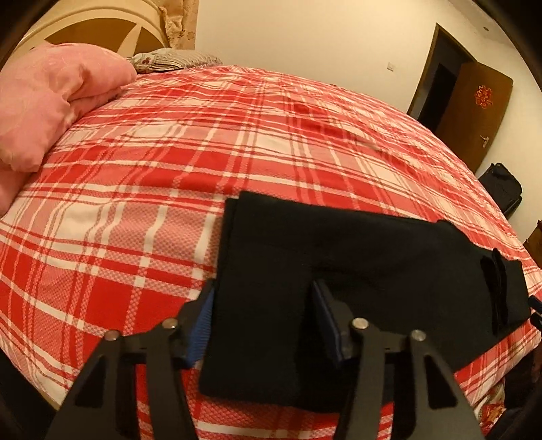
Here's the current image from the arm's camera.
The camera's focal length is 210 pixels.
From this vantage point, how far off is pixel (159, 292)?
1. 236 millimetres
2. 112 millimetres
2
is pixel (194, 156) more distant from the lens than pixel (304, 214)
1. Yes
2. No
1
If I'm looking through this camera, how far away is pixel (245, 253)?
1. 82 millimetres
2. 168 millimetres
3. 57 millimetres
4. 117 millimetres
4
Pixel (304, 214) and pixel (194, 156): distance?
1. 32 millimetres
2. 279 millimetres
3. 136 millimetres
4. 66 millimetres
3
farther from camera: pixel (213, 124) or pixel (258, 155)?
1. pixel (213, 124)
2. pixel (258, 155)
1
